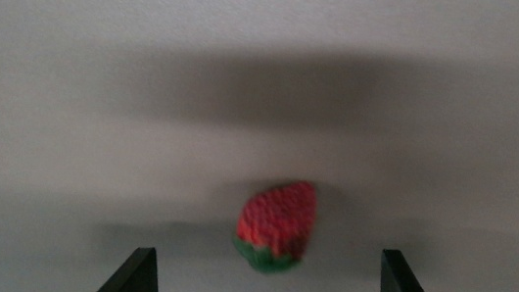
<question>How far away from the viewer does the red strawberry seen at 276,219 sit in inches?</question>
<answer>Approximately 5.8 inches.</answer>
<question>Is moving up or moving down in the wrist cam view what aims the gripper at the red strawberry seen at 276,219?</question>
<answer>I'd say up.</answer>
